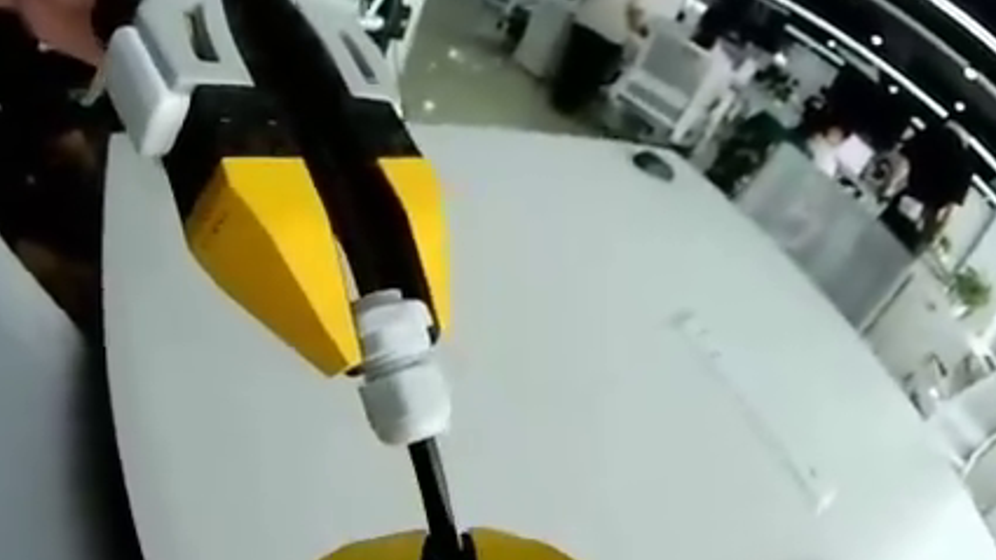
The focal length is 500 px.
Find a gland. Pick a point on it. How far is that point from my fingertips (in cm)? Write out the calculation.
Where the fingertips would meet: at (446, 517), depth ≈ 12.5 cm
Gland: at (401, 364), depth ≈ 10.4 cm
Ahead = object depth - fingertip depth = 10.4 - 12.5 = -2.1 cm
Right of the fingertips ≈ -1.0 cm
Down from the fingertips ≈ -4.6 cm
Straight-line distance = √(ahead² + right² + down²) = √((-2.1)² + (-1.0)² + (-4.6)²) = 5.2 cm
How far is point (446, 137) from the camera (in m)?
0.726
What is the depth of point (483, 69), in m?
3.639
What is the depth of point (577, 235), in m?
0.626
